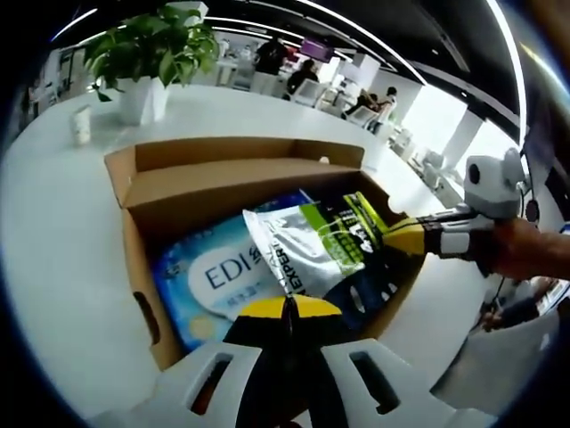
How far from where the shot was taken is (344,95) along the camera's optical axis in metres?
3.21

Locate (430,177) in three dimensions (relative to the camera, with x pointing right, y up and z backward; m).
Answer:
(2.657, 0.683, -2.859)

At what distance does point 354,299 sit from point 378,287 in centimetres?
3.0

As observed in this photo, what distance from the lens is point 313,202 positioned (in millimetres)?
182

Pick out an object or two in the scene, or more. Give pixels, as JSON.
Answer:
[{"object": "table", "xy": [62, 241]}]

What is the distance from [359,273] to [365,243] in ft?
0.12

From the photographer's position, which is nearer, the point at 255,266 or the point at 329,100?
the point at 255,266

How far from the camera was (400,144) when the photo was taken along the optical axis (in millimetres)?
3976

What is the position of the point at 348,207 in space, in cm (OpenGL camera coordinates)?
(6.1, 0.7, -19.7)

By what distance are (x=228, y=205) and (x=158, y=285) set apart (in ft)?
0.30

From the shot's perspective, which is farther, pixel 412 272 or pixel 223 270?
pixel 412 272

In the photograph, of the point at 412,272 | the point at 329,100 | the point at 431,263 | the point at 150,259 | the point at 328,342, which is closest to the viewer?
the point at 328,342

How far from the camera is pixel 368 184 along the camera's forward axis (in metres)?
0.26

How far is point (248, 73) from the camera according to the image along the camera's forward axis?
2218 millimetres

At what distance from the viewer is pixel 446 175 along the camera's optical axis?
2918 millimetres

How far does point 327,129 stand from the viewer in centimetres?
73.0

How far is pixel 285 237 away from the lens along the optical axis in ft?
0.48

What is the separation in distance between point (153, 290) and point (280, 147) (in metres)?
0.31
